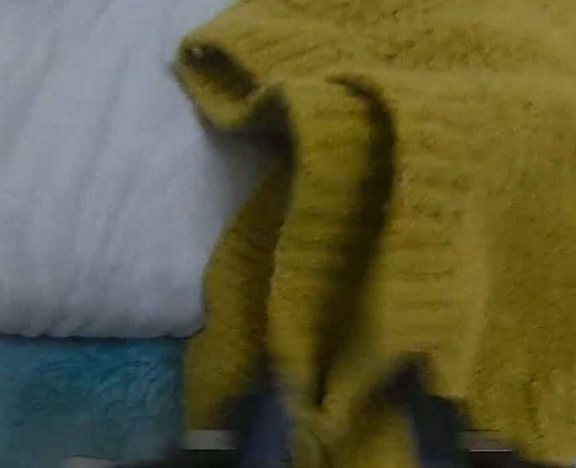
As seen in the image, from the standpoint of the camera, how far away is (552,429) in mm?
118

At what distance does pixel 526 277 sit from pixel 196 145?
133 millimetres

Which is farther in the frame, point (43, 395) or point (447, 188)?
point (43, 395)

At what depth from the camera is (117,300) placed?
0.525 ft

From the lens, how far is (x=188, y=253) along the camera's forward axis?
16.3 cm

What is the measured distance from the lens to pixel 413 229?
0.316 ft

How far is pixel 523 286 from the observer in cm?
12.2

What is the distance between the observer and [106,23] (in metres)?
0.177

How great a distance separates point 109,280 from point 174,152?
57 millimetres

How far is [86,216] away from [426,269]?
0.417ft

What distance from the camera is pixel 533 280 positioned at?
4.81 inches

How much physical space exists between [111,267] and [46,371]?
6.6 centimetres

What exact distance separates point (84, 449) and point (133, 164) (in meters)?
0.128

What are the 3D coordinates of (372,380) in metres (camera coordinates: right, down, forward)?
(0.021, 0.037, 0.099)

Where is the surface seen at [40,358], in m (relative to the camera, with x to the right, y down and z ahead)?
(-0.117, 0.056, 0.165)

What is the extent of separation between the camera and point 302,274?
0.108 m

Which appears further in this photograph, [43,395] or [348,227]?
[43,395]

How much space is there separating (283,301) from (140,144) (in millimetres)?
97

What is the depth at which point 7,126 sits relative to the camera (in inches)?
5.86

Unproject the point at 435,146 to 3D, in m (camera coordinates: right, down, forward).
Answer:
(0.036, -0.022, 0.097)

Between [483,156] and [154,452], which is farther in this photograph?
[154,452]
